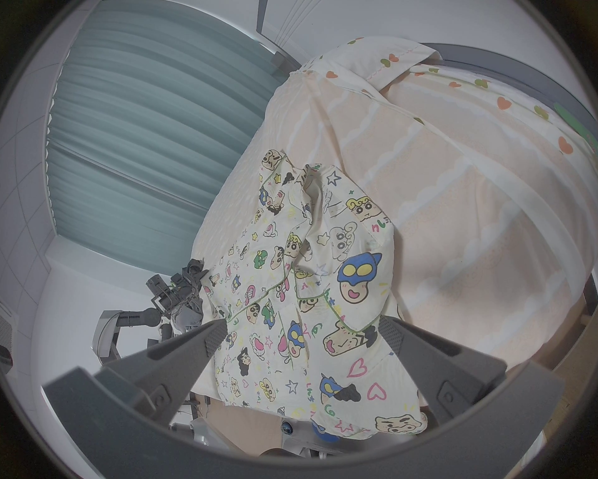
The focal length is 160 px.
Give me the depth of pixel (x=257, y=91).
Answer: 1088 mm
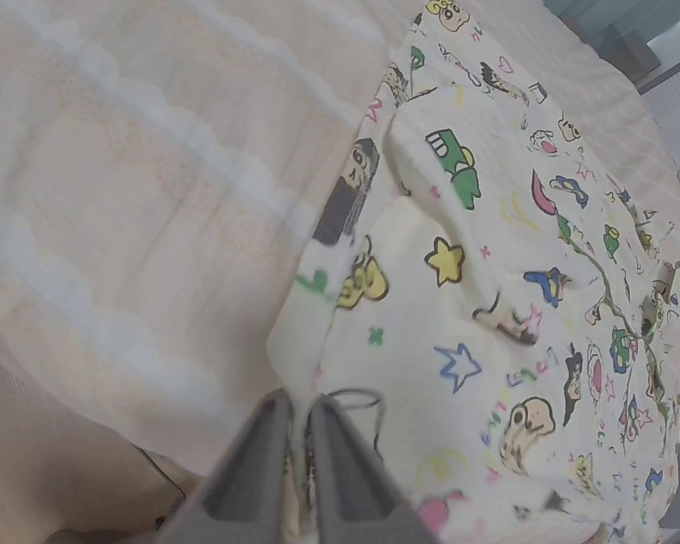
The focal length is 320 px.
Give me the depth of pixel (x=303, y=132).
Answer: 142 mm
